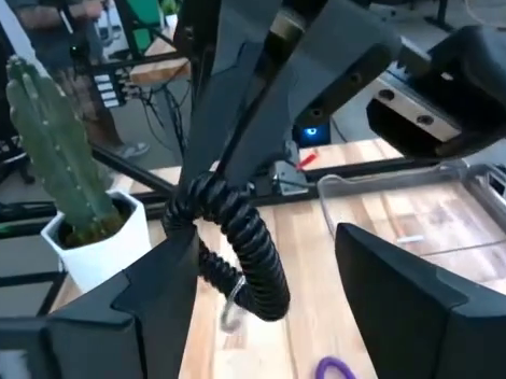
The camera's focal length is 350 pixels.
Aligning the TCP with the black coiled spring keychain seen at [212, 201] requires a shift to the left.
